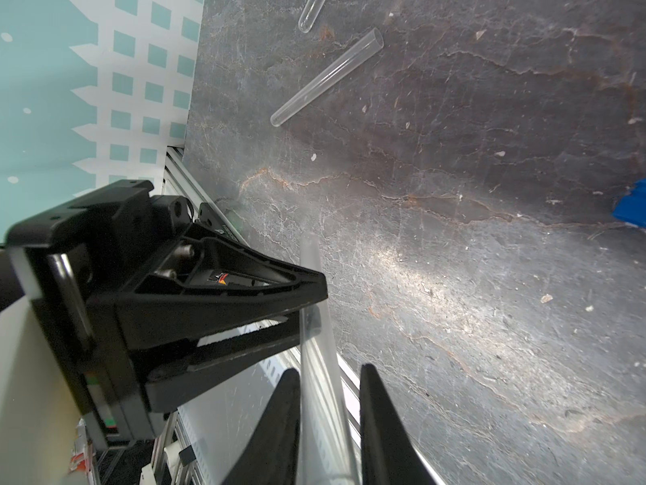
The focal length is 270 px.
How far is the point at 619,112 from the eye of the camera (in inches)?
5.42

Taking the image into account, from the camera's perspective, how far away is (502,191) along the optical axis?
0.577 ft

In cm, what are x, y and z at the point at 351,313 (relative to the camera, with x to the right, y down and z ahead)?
(2.9, 6.6, 27.2)

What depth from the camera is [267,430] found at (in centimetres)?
7.1

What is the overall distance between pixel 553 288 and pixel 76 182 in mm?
711

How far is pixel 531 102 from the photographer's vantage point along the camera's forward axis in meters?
0.162

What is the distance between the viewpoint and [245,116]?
376 mm

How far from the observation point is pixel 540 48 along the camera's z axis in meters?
0.157

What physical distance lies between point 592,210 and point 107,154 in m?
0.692

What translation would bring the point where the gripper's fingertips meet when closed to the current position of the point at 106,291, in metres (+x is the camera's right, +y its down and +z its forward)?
(-0.080, -0.032, 0.004)

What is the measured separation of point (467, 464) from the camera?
207 mm

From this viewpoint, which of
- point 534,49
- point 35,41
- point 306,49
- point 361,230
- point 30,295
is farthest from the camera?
point 35,41

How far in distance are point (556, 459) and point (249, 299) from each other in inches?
8.30

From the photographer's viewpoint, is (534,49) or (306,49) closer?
(534,49)

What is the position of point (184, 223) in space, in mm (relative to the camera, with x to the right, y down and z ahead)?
(-74, -10, 145)

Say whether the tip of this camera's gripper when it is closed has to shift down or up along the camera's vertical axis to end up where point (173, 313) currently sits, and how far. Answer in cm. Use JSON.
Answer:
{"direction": "up", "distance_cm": 2.3}

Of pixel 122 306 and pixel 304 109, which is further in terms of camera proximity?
pixel 304 109

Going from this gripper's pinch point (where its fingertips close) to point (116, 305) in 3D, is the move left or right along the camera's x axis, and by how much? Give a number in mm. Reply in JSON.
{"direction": "left", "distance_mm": 75}

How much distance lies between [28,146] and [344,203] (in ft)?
1.818

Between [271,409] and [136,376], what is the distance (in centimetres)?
6.6

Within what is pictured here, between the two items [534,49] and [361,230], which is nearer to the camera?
[534,49]

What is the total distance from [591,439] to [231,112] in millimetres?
475

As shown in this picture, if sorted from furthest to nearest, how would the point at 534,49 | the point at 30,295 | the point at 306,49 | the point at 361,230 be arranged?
the point at 306,49
the point at 361,230
the point at 534,49
the point at 30,295

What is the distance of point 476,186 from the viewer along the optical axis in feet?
0.611

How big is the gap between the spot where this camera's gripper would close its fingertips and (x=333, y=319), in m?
0.196

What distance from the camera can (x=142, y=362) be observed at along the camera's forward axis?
112 millimetres

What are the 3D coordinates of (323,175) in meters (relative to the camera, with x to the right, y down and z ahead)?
(0.001, -0.066, 0.283)
